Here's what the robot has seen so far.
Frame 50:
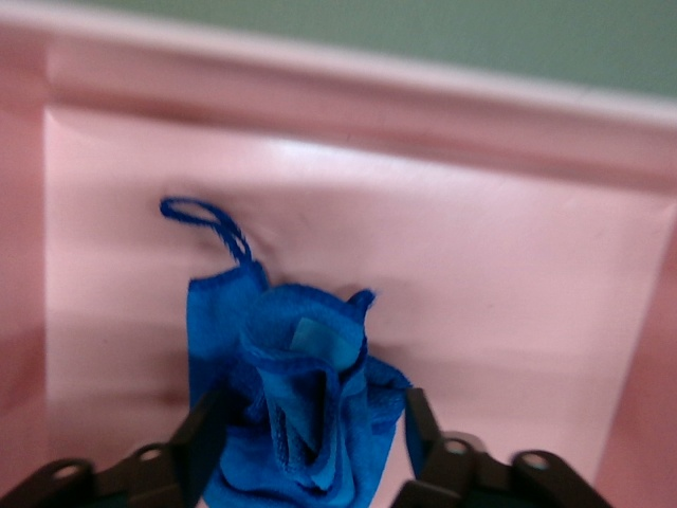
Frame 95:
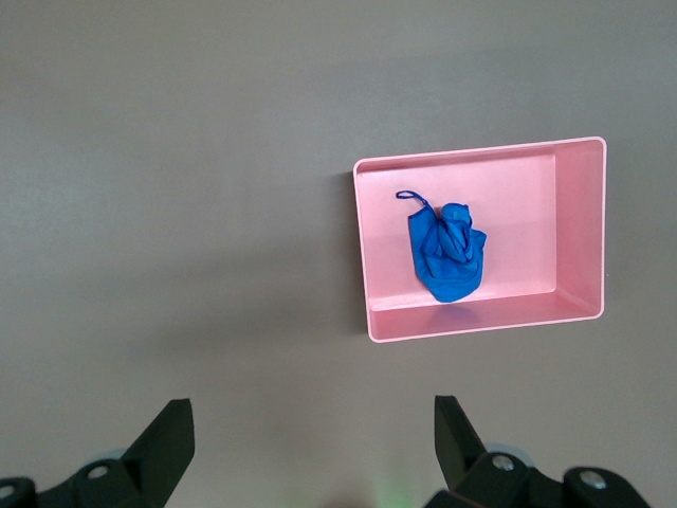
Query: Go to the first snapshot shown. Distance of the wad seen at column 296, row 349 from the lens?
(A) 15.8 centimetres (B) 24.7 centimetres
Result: (A) 15.8 centimetres
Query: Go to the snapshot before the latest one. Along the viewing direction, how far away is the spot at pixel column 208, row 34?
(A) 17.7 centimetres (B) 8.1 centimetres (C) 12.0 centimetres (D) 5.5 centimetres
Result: (A) 17.7 centimetres
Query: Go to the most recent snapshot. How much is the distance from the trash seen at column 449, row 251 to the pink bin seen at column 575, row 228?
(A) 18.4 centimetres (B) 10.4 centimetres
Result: (A) 18.4 centimetres
